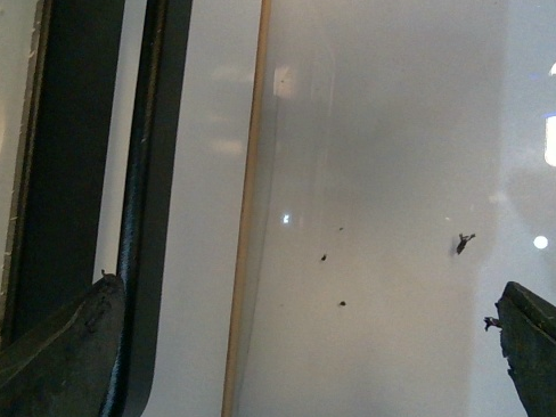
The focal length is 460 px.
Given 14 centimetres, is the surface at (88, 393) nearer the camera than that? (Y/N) Y
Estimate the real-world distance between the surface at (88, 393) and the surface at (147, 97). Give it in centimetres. 6.8 centimetres
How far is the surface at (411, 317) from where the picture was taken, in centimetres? 25.4 centimetres
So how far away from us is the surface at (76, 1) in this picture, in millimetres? 121 millimetres
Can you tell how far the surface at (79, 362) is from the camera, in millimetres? 81 millimetres
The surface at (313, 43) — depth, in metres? 0.283 metres
